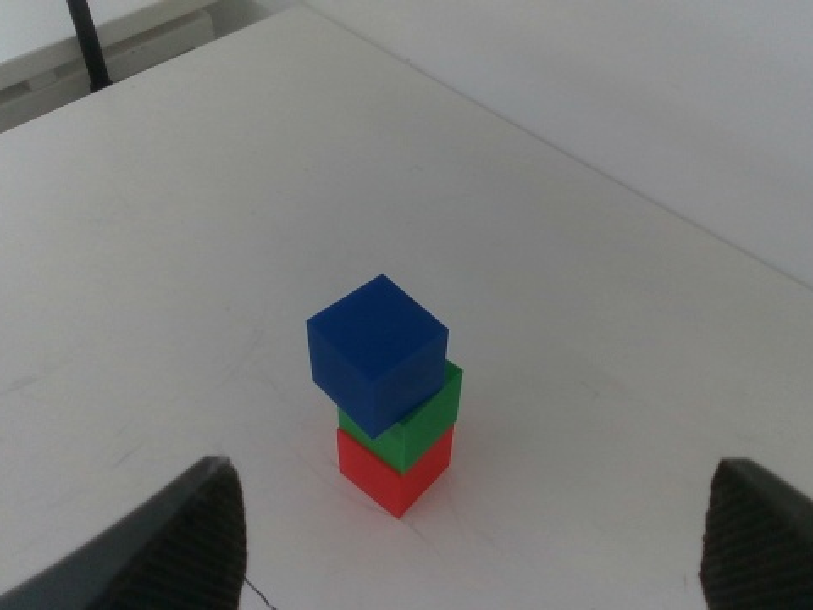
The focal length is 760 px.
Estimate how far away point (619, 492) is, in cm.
48.6
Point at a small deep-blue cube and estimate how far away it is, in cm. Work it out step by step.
Location: (376, 338)
Endpoints: (340, 300), (418, 404)
Span in pixels = sqrt((418 - 340)^2 + (404 - 300)^2) = 130 px
True span ≈ 6.9 cm
Depth = focal length * true span / span in pixels = 760 * 6.9 / 130 = 40.3 cm
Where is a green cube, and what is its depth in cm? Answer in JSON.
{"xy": [402, 443], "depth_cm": 41.0}
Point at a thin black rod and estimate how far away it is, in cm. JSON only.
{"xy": [87, 36], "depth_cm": 73.8}
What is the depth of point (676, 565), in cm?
45.8
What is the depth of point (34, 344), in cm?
53.1
